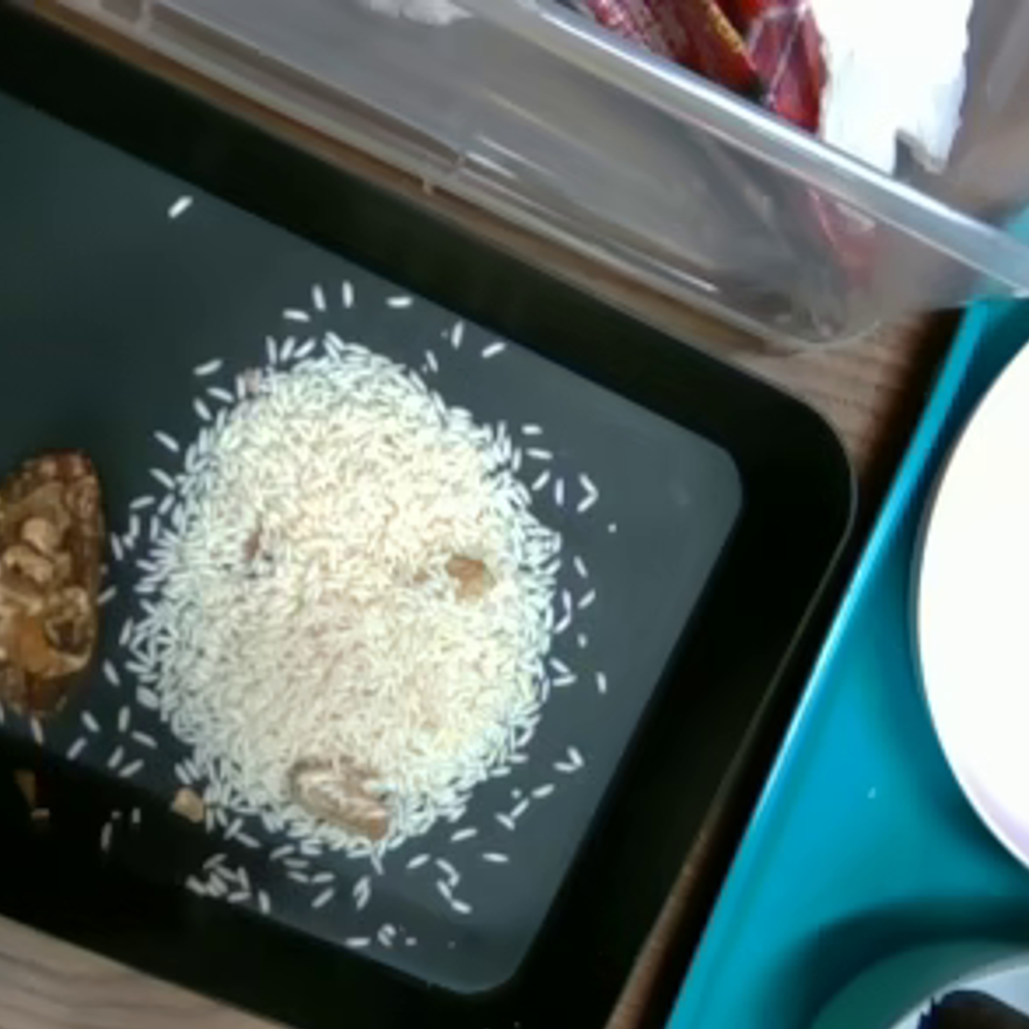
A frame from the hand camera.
(1) What gripper opening do I need for the rice seen at (351,488) (inches)?
Solution: 4.3 in.
(2) How far from the rice seen at (351,488) is the teal tray seen at (873,873) (inches)?
Solution: 7.2 in.
